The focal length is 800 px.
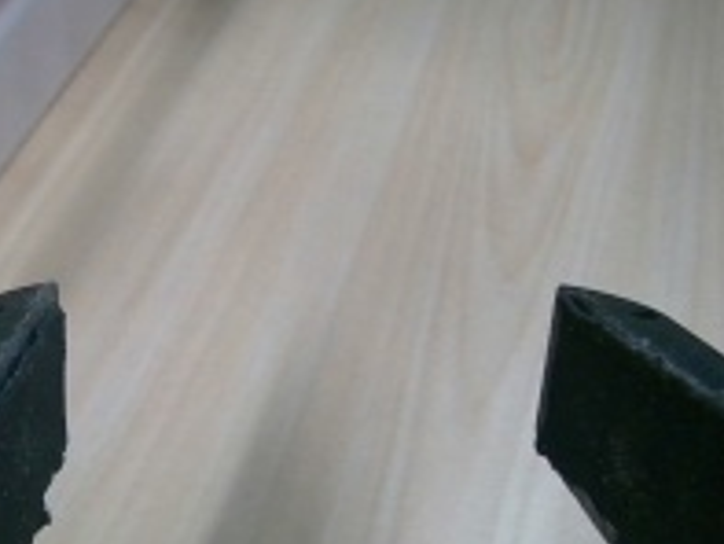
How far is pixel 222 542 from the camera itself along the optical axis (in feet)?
0.503

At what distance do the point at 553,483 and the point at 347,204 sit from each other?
84 millimetres

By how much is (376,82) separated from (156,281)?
97 mm

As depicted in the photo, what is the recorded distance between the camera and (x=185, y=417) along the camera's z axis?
166mm

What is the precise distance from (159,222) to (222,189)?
0.065 ft

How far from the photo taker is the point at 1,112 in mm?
165

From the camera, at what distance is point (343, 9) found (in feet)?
0.844

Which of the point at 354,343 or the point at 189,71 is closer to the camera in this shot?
the point at 354,343

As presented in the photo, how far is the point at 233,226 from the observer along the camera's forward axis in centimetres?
19.8

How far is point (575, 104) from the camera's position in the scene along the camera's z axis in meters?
0.255

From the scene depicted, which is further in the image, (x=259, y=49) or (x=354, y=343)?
(x=259, y=49)

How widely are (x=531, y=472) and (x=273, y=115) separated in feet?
0.377

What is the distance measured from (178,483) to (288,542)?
2.5 cm

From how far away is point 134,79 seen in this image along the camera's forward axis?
219mm

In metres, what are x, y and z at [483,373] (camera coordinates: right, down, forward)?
(0.027, 0.024, 0.192)

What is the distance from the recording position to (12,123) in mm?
176

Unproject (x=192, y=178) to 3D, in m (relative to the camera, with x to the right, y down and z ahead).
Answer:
(-0.044, -0.024, 0.203)

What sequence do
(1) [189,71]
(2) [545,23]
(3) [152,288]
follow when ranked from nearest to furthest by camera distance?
(3) [152,288] → (1) [189,71] → (2) [545,23]

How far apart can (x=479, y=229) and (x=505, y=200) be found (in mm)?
14

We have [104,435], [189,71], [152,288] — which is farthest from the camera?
[189,71]

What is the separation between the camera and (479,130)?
23.9 centimetres

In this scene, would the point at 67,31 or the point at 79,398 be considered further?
the point at 67,31

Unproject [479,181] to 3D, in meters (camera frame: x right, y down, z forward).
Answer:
(0.031, -0.025, 0.228)
